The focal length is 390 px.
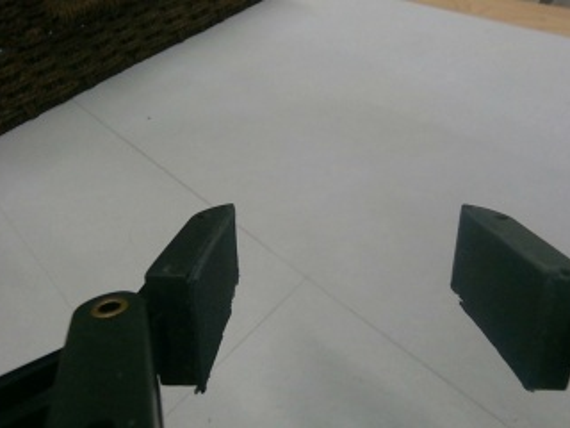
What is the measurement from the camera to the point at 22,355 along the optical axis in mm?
196

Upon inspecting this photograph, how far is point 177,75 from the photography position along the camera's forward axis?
35.1 cm

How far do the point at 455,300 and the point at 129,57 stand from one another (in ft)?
1.148

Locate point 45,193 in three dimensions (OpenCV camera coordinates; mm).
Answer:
(-162, -14, 274)

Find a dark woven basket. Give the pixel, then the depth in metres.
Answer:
(41,54), 0.323 metres

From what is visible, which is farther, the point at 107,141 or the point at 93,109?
the point at 93,109

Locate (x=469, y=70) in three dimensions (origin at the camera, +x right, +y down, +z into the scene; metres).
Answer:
(0.143, -0.111, 0.289)

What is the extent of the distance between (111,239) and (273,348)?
123mm

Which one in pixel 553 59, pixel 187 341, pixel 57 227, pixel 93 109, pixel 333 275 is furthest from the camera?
pixel 93 109

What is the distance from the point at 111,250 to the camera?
23.1 centimetres

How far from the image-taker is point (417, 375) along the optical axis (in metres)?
0.157

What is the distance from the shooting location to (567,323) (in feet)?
0.213

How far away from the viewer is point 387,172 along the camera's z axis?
0.235 m

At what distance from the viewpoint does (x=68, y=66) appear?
1.114 ft

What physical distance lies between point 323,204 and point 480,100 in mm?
143

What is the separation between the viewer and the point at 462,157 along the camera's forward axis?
0.233 meters

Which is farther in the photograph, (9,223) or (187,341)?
(9,223)

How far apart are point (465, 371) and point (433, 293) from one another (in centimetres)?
3.7
